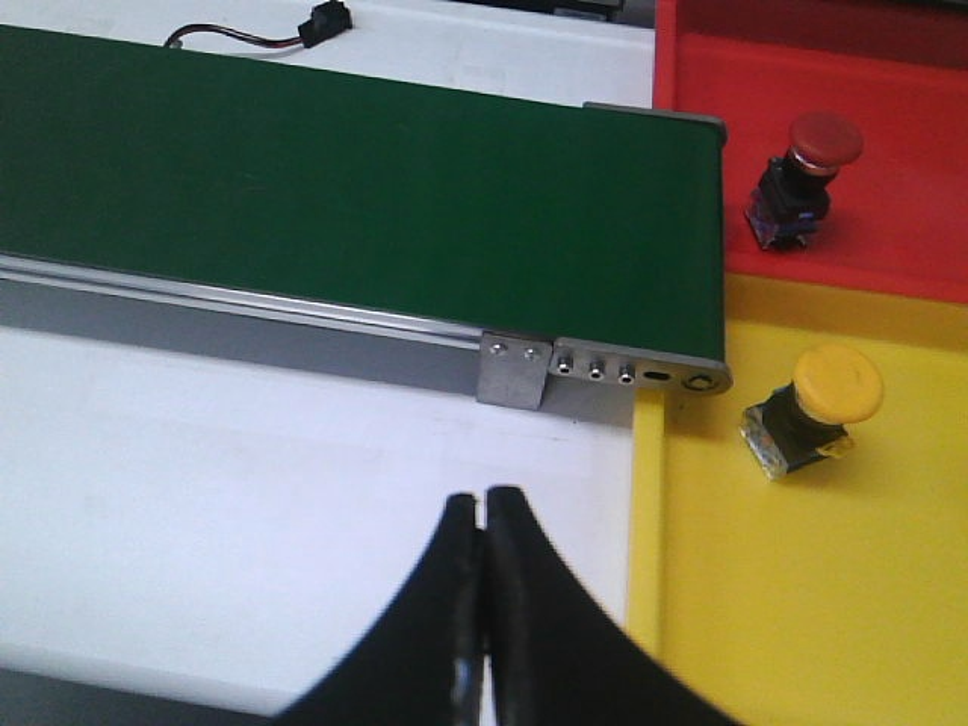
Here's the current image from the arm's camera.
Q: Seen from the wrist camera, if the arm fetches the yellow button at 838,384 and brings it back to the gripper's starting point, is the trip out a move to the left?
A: No
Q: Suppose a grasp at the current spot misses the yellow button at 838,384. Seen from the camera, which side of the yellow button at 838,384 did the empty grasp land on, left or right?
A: Left
